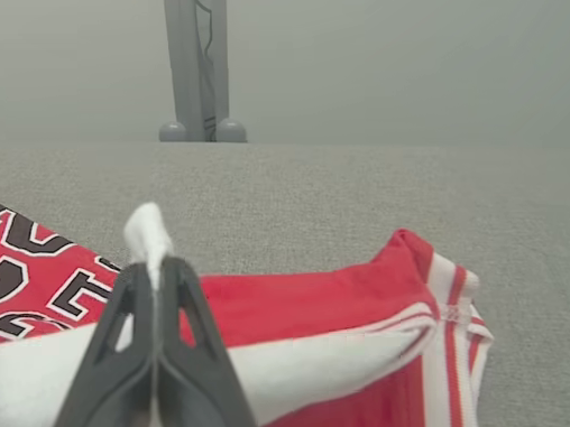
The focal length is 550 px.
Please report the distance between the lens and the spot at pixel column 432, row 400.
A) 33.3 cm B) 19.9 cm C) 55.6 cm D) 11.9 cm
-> B) 19.9 cm
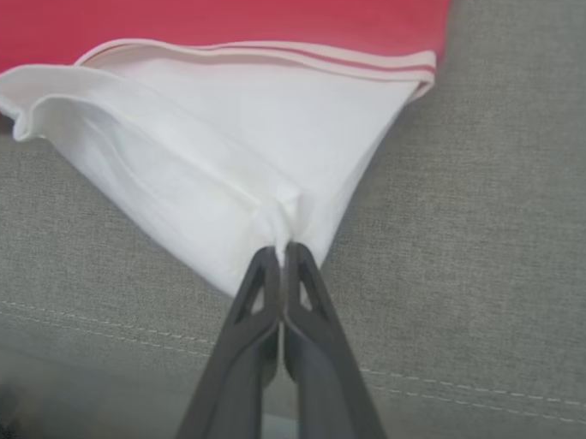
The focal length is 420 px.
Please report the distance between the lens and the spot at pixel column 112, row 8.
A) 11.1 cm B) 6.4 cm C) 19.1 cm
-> C) 19.1 cm
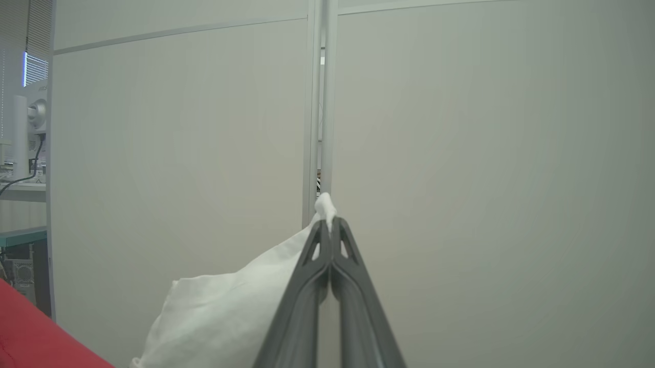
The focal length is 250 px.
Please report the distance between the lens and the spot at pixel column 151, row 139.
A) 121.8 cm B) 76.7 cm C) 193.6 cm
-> B) 76.7 cm
